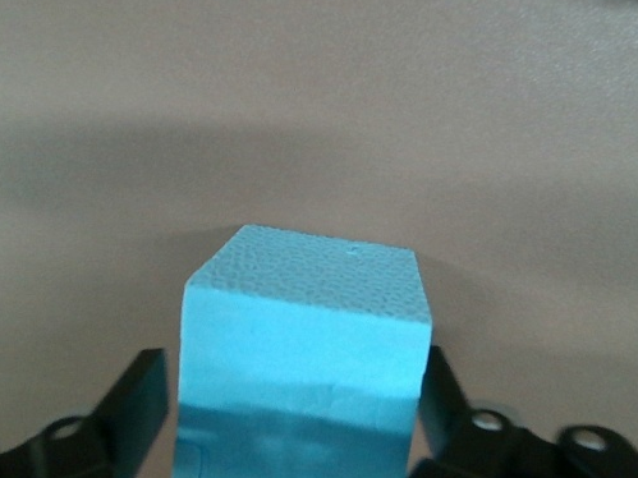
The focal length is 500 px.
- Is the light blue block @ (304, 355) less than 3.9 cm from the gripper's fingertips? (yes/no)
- No.
